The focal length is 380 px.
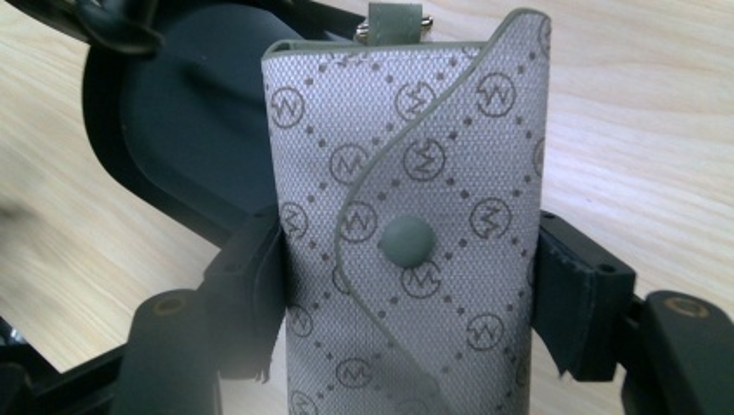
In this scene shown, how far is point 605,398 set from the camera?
18.6 centimetres

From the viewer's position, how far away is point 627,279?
65 mm

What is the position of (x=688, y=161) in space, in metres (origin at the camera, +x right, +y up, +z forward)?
(0.153, 0.022, 0.178)

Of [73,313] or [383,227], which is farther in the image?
[73,313]

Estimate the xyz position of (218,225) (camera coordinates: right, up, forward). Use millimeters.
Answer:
(-101, -13, 257)

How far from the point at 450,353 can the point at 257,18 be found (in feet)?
0.83

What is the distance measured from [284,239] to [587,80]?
0.18m

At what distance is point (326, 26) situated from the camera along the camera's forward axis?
233 millimetres

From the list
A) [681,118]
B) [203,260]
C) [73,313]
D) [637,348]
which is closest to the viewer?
[637,348]

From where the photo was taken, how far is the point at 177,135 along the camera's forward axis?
0.27 meters

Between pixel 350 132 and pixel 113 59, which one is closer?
pixel 350 132

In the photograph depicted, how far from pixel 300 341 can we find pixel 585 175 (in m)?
0.17

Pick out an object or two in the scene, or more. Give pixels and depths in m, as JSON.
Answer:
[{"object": "grey patterned pouch", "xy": [416, 215], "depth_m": 0.073}]

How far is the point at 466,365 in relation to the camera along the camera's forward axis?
78 mm

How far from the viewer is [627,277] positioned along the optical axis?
0.07 m

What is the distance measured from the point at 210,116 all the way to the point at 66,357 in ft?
0.77

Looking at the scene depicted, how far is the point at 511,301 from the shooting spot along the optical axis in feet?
0.25

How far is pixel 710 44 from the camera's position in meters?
0.18
